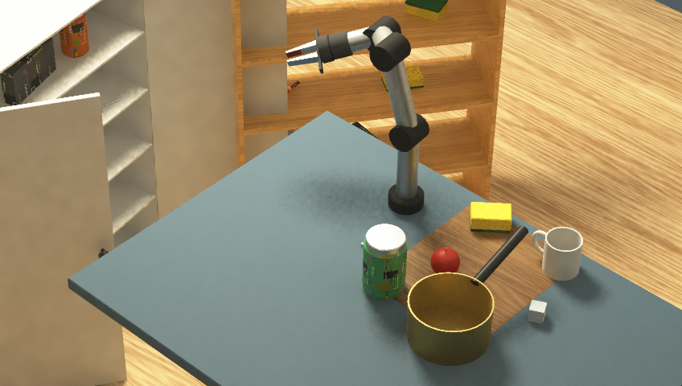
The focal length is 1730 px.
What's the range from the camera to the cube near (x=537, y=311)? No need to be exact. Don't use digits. eleven feet
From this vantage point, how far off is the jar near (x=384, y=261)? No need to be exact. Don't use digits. eleven feet
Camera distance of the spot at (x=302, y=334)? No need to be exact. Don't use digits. eleven feet
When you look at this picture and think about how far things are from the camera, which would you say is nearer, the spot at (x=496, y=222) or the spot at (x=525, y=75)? the spot at (x=496, y=222)
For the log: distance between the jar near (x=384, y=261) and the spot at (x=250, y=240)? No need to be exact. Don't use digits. one foot
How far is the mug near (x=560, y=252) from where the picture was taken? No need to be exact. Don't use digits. twelve feet
